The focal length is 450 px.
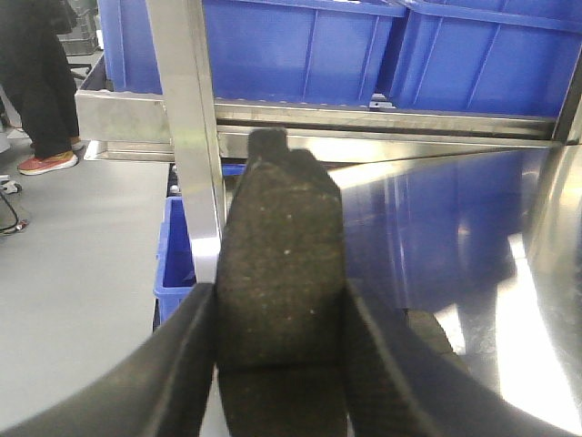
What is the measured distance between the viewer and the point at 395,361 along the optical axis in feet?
0.258

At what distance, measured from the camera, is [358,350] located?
0.312 ft

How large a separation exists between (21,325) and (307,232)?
1593 millimetres

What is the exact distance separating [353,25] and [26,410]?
122.3 cm

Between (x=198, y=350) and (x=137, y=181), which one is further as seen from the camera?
(x=137, y=181)

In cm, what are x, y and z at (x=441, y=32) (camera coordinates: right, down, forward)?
(24.6, -25.8, 70.3)

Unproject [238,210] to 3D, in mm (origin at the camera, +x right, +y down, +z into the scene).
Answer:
(-11, 3, 110)

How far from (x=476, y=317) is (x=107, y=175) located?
80.87 inches

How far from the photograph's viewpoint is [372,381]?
0.276 feet

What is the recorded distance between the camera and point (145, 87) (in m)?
0.684

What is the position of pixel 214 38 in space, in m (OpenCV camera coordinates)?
(-0.106, -0.246, 0.693)

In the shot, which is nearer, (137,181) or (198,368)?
(198,368)

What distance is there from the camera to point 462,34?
708mm

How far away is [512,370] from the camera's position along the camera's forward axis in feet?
1.244

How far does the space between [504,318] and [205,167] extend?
0.419 metres

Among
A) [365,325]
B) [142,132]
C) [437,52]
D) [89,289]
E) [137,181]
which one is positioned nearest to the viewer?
[365,325]

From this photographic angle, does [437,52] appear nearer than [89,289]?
Yes

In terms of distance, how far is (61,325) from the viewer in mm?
1414

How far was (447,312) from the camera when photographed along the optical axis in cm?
43.4

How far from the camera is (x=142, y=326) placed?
1411 mm

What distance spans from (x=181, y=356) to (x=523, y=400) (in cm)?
36.7

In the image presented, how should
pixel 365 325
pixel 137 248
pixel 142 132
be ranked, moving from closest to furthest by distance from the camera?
pixel 365 325 → pixel 142 132 → pixel 137 248

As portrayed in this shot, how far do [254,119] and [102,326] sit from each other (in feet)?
3.377
